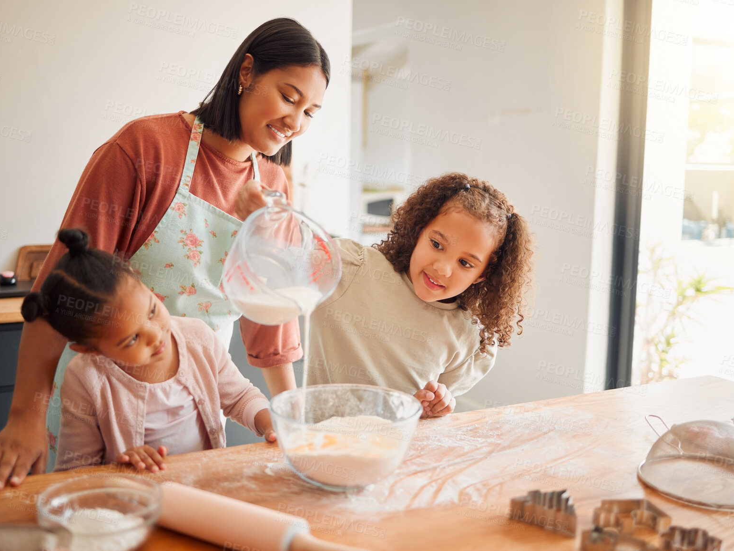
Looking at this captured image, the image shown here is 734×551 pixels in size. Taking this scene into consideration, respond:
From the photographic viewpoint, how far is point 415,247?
1.59 metres

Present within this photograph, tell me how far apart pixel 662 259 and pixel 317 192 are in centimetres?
167

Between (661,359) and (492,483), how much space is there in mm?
2051

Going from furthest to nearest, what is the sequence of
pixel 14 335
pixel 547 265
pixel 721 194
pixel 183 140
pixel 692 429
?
pixel 547 265 → pixel 721 194 → pixel 14 335 → pixel 183 140 → pixel 692 429

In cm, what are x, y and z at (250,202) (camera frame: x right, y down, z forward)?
(-19, -12, 98)

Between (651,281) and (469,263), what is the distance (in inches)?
62.9

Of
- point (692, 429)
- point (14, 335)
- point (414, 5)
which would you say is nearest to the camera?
point (692, 429)

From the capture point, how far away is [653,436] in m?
1.21

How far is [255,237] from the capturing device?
92cm

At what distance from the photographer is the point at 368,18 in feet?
14.7

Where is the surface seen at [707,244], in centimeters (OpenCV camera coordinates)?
(141, -13, 256)

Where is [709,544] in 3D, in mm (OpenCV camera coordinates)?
(433, 340, 784)

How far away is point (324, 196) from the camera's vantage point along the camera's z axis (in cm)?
322

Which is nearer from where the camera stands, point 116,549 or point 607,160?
point 116,549

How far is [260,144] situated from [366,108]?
160 inches

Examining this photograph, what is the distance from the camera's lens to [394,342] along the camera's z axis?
1.55 meters

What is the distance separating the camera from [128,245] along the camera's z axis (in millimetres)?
1237

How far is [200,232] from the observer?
4.25 ft

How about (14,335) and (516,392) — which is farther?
(516,392)

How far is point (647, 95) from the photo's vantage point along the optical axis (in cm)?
260

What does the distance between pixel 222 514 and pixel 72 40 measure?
236cm

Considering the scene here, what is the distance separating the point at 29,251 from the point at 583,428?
2.24m

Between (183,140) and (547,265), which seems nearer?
(183,140)
